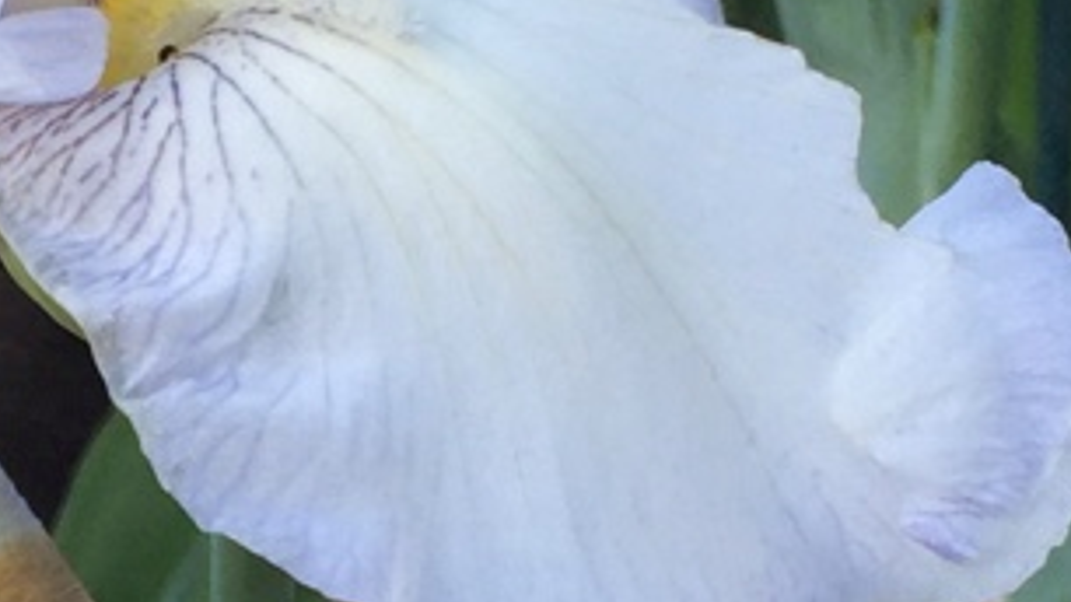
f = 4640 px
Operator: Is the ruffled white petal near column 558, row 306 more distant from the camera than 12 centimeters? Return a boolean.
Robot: true
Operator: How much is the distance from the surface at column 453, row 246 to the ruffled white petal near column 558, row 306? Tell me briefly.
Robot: About 0.8 centimeters, straight-line.
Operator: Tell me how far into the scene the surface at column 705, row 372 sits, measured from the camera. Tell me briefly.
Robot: It's 27.6 centimeters away.
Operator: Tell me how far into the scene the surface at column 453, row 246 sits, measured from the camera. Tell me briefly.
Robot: The depth is 27.9 centimeters.
